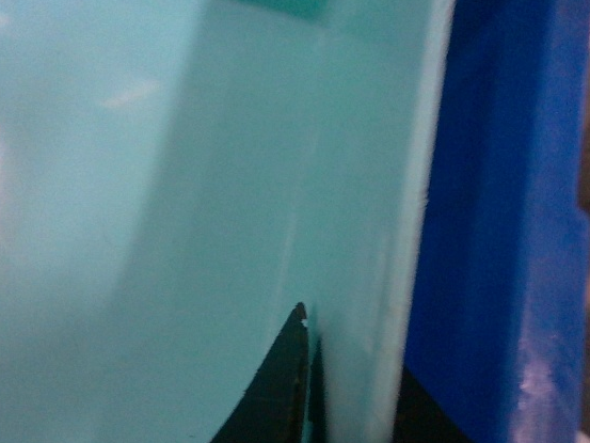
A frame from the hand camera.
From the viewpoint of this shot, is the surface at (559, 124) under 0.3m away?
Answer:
Yes
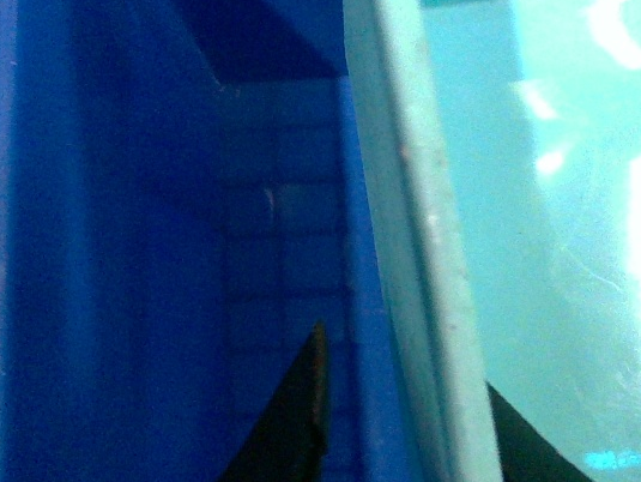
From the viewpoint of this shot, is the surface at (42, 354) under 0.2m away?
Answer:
Yes
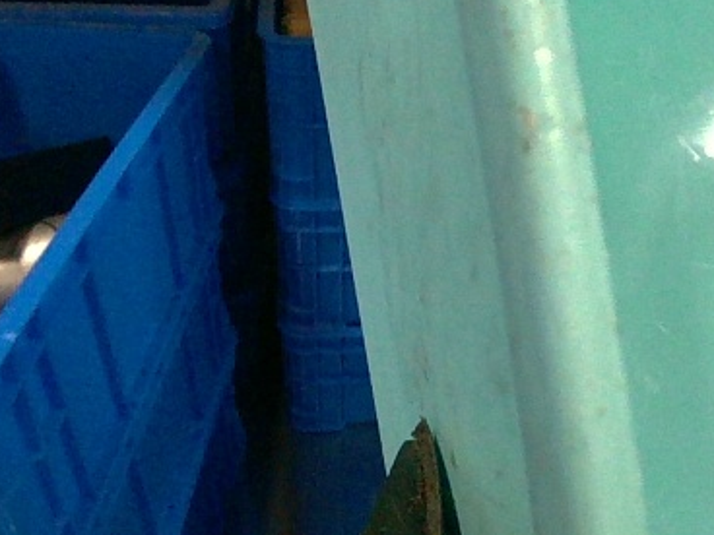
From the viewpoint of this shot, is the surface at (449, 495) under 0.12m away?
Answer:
Yes
